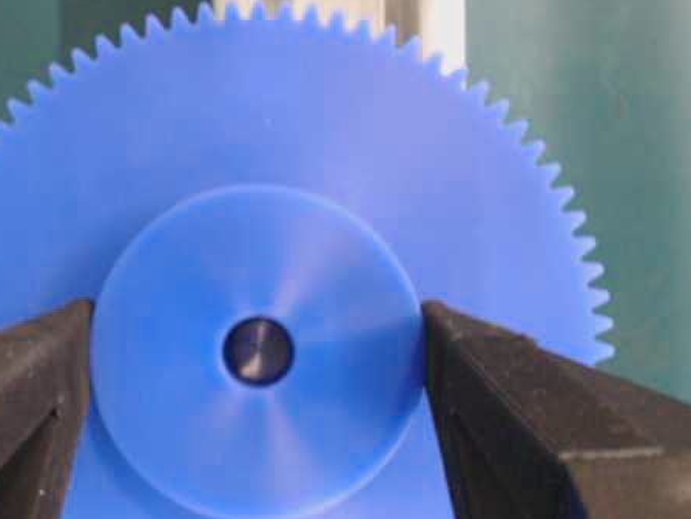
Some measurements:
Query: Depth to the spot at [426, 118], please. (in inches) Format: JSON
Result: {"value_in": 7.3}
Query: Depth to the spot at [637, 277], please. (in inches) Format: JSON
Result: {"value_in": 9.3}
Query: Depth to the spot at [568, 274], please. (in inches) Format: JSON
Result: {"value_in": 7.4}
